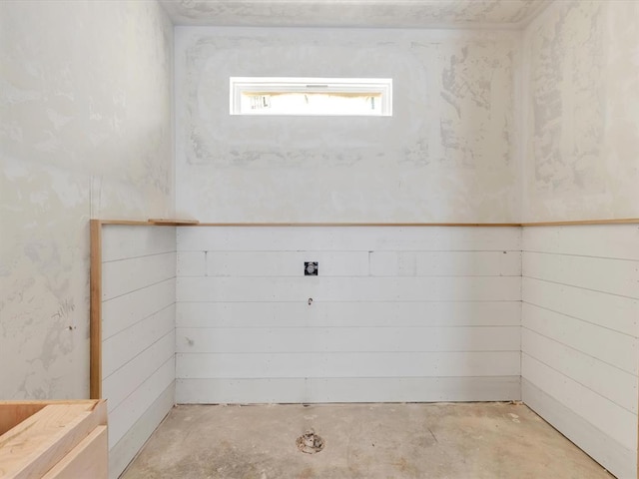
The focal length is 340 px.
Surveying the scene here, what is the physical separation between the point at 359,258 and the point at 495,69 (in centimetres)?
158

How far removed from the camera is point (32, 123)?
1113 mm

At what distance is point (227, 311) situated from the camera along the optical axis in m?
2.27

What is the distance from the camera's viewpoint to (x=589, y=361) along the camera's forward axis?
5.78 ft

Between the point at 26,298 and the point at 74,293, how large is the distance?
8.9 inches

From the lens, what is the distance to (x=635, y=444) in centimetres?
152

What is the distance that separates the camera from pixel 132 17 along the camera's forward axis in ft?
5.72

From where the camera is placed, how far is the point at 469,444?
1.85 metres

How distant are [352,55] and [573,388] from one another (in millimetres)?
2398

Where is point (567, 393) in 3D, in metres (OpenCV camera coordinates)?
(1.38, 0.86, 1.90)

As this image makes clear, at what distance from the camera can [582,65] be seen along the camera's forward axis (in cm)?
184

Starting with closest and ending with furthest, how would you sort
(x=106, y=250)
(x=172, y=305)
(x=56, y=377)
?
(x=56, y=377) < (x=106, y=250) < (x=172, y=305)

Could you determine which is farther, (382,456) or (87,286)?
(382,456)

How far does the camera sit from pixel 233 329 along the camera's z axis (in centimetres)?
227

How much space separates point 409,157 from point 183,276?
1.72m

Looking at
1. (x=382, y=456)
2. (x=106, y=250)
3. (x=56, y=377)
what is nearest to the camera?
(x=56, y=377)

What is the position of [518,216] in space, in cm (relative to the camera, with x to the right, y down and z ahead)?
(137, -16, 233)

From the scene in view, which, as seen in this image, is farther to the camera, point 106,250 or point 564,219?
point 564,219

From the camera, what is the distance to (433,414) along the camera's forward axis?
7.03ft

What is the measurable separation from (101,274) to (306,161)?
1.37 meters

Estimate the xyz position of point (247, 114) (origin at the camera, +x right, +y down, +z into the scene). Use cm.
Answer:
(-49, -84, 229)

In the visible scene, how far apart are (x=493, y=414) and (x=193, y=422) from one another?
1861mm

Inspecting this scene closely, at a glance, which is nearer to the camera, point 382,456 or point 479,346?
point 382,456
